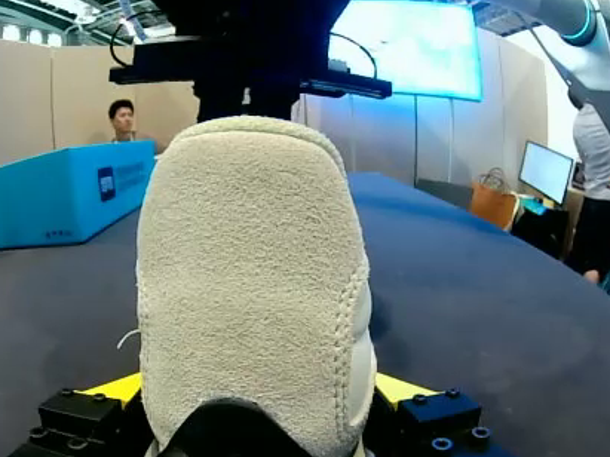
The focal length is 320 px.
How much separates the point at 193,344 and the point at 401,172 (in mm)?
2268

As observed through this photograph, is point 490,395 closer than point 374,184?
Yes

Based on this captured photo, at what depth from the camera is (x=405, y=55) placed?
1.667 metres

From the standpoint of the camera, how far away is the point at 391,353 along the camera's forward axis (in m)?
0.176

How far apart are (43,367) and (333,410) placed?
186 mm

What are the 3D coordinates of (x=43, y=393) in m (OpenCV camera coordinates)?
(-0.145, 0.092, 0.112)

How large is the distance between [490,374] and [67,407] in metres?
0.204

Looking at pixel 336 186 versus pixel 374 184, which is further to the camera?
pixel 374 184

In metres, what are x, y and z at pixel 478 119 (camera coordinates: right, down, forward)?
(1.357, -0.852, 2.058)

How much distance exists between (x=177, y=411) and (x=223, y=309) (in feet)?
0.102

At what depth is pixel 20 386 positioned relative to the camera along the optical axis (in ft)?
0.361

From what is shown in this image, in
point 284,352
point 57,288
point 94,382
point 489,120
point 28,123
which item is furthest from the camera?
point 489,120

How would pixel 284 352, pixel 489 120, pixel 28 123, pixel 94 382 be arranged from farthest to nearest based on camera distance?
pixel 489 120 → pixel 28 123 → pixel 94 382 → pixel 284 352

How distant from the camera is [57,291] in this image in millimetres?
229

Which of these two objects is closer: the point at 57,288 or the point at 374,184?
the point at 57,288

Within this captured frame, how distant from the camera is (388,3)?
1.594m

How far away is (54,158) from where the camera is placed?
12.71 inches

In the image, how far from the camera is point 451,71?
1.606 m

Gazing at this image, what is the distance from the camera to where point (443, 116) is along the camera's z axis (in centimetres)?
196.9

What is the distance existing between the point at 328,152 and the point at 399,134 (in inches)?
87.70

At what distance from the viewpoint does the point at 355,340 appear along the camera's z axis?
8.2 cm

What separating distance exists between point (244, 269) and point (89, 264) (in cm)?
31.7

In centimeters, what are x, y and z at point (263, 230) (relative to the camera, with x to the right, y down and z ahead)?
(-1.0, 0.1, 7.8)
